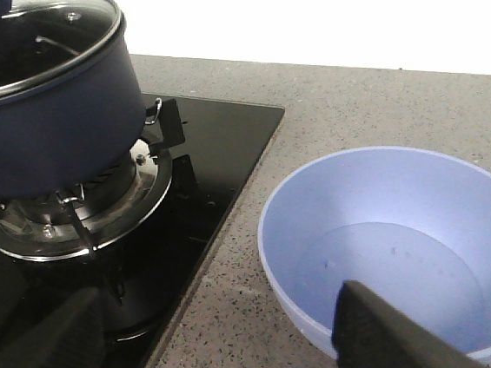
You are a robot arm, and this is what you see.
(1) Figure out whether the pot near (46, 130) lies left or right of the hand. Reply in plain English.
Solution: The pot near (46, 130) lies to the gripper's left.
(2) Based on the wrist camera, what up or down move of the end effector aligns it with the pot near (46, 130)? Reply in plain English.
Solution: In the end effector frame, the vertical misalignment between the approach axis and the pot near (46, 130) is 1.6 centimeters up.
(3) How far from the camera would you say the pot near (46, 130) is? Reply in plain English.
Solution: Measured from the camera, the pot near (46, 130) is 27.4 centimeters away.
